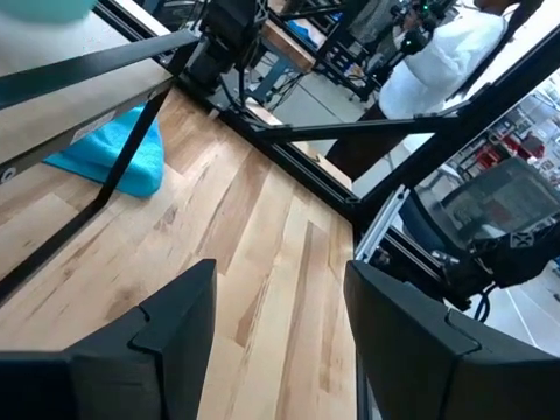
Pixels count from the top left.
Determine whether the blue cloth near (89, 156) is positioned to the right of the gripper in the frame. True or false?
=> False
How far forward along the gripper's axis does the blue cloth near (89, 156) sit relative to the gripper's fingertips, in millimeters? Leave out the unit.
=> 265
